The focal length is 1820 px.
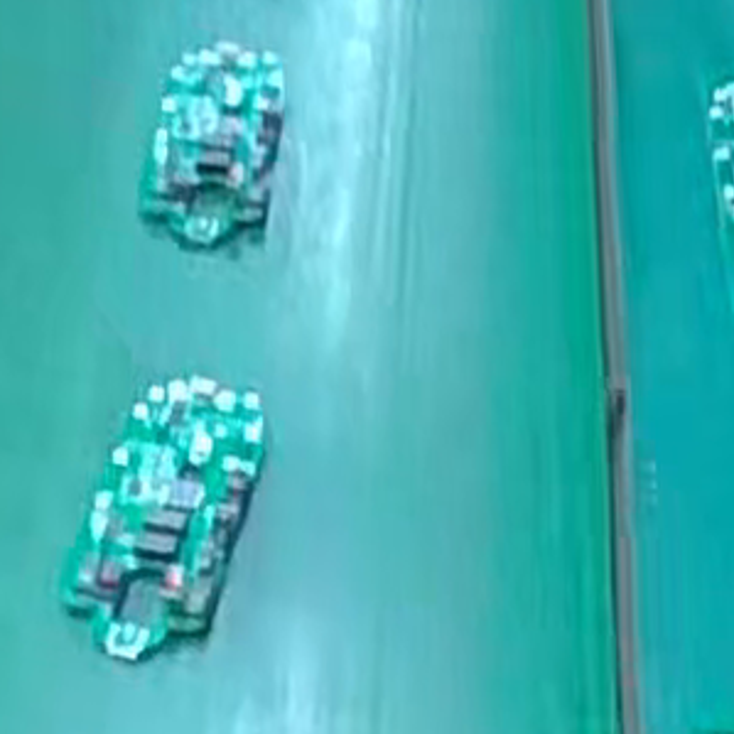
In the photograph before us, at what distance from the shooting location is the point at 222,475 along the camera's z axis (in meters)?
0.563

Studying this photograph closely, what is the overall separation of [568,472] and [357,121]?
158 mm

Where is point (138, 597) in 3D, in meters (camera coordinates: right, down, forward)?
(-0.066, 0.067, 0.534)

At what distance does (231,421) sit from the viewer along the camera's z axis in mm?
578

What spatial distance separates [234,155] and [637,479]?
7.41 inches

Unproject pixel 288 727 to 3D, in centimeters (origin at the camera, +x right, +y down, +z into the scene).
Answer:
(-2.3, 10.6, 53.7)

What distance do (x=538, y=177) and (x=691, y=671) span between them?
240 mm

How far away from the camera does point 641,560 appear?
552 mm

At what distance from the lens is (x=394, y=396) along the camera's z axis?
63.1 cm

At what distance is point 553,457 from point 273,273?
0.118 meters

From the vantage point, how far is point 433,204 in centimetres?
67.5

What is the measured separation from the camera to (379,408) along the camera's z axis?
62.8 cm

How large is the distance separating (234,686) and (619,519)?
0.130 meters

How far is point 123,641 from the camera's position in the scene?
1.747 feet

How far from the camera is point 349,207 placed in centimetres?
66.1

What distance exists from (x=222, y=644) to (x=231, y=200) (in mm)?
167

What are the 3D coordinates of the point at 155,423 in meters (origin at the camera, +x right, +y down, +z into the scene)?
(-0.066, 0.018, 0.578)

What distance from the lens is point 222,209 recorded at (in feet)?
2.076
